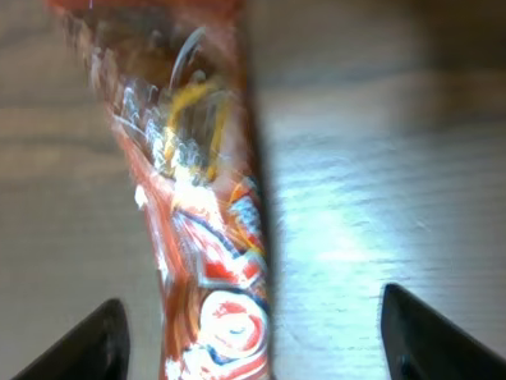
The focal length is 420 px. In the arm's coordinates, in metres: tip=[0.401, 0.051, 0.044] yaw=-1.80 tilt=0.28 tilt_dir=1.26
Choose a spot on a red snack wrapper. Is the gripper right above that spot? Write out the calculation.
Red snack wrapper: at (148, 4)
Spot straight below the gripper: (287, 215)
Gap right in the image ≈ -0.040 m
Gap up in the image ≈ 0.068 m
Image right, in the arm's axes = (cos(yaw), sin(yaw)) = (cos(-1.80), sin(-1.80)) = (-0.227, -0.974)
Image up, in the arm's axes = (-sin(yaw), cos(yaw)) = (0.974, -0.227)
Move = gap right × image right + gap up × image up = -0.040 × (-0.227, -0.974) + 0.068 × (0.974, -0.227) = (0.075, 0.024) m
New position = tip + move = (0.401, 0.051) + (0.075, 0.024) = (0.476, 0.075) m
Distance to move = √(0.075² + 0.024²) = 0.079 m
Lined up (within 0.02 m)? 0.079 ≥ 0.02, so no
